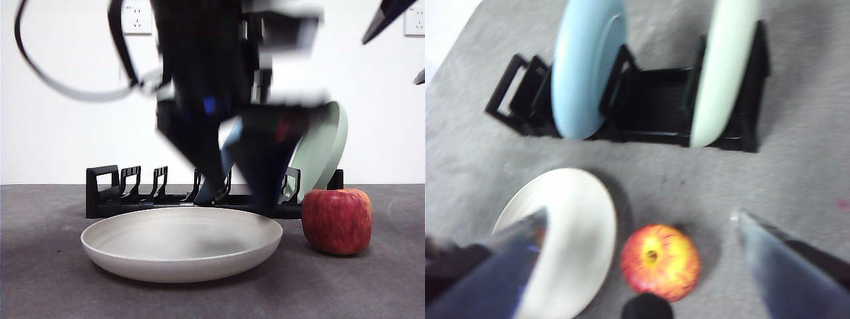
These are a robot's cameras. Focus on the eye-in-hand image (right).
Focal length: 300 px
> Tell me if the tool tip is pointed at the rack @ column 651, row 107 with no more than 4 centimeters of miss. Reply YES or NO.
YES
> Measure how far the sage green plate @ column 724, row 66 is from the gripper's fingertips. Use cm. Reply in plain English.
Around 13.1 centimeters to the sage green plate @ column 724, row 66.
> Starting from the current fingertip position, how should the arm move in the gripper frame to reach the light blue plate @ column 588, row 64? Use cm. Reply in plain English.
It's 5.3 centimeters to the left, 5.2 centimeters up and 19.6 centimeters forward.
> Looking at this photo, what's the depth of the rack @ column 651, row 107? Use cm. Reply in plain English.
Looks like 42.9 centimeters.
